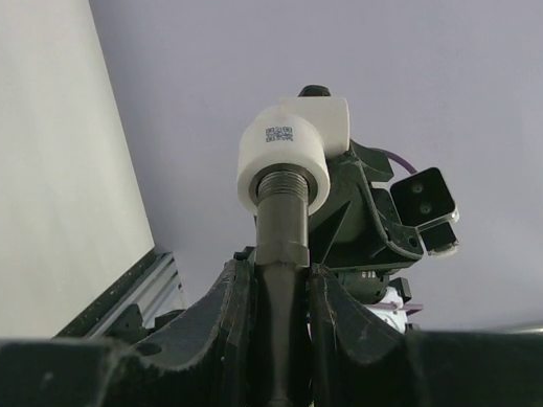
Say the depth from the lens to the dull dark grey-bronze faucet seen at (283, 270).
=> 134 mm.
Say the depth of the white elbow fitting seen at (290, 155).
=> 162 mm.
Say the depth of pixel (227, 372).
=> 82 mm.
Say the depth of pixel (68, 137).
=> 571 mm.
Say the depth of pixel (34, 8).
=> 551 mm.
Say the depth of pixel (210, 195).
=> 814 mm.
